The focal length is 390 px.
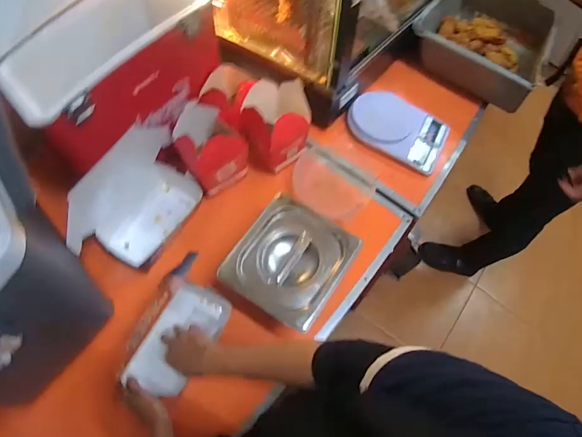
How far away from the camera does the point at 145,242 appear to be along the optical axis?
2.337ft

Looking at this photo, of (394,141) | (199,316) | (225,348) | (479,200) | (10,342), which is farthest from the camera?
(479,200)

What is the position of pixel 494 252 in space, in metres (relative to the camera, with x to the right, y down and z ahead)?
(0.881, 0.141, 1.523)

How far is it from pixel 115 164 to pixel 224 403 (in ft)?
1.669

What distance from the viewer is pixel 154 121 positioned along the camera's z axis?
0.650 metres

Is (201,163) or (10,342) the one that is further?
(201,163)

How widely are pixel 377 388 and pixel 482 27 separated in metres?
1.086

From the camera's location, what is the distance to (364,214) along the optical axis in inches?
28.33

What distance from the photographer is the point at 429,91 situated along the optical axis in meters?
0.928

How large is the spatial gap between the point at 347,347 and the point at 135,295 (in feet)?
1.373

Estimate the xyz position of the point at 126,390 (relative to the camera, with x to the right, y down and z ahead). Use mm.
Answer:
(-246, 261, 512)

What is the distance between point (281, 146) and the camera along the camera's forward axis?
682mm

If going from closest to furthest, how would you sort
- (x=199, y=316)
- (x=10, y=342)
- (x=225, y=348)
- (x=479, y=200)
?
(x=10, y=342) → (x=225, y=348) → (x=199, y=316) → (x=479, y=200)

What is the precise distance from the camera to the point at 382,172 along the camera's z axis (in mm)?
769

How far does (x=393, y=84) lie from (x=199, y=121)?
500mm

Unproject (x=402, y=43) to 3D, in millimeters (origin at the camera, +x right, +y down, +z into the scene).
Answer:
(287, -444, 894)

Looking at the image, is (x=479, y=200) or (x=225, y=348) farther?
(x=479, y=200)

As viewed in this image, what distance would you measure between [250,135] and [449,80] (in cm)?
58.7

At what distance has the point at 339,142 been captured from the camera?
79.5cm

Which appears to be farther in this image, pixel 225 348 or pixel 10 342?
pixel 225 348

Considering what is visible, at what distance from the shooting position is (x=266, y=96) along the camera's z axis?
73.9 centimetres

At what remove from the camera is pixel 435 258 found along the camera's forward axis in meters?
1.475

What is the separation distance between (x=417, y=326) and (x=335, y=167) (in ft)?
2.957
